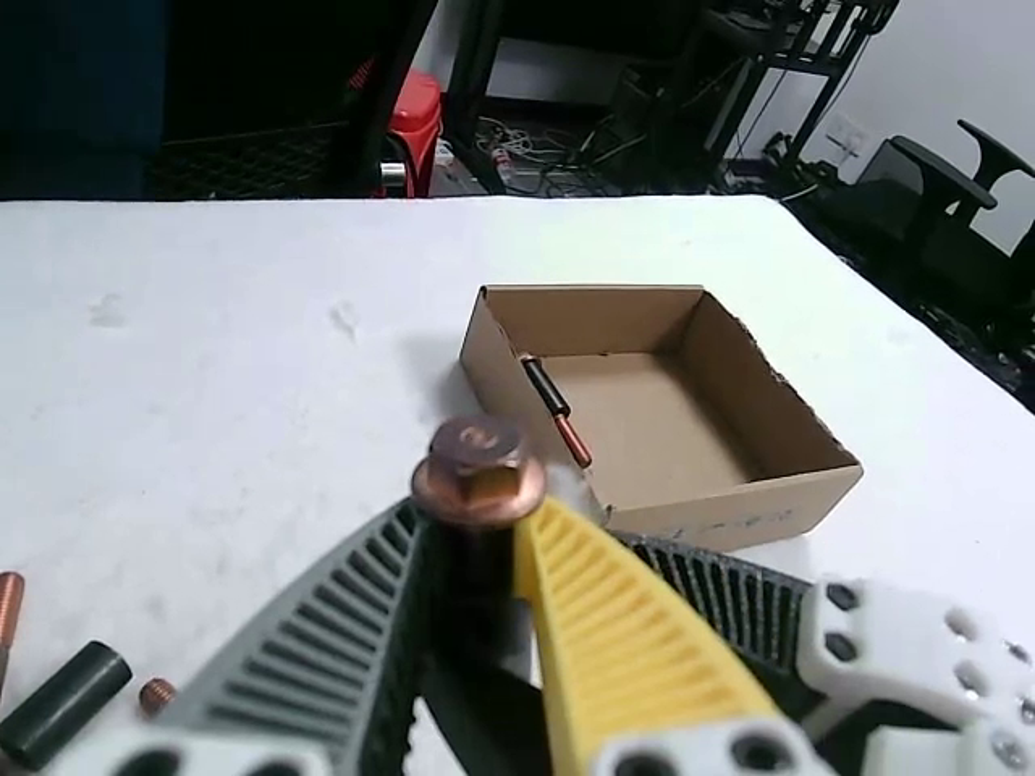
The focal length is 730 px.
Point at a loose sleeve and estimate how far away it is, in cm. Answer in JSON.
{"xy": [67, 702], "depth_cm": 19.3}
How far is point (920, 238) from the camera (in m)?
1.437
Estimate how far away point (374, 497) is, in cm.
27.7
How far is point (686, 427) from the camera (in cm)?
36.9
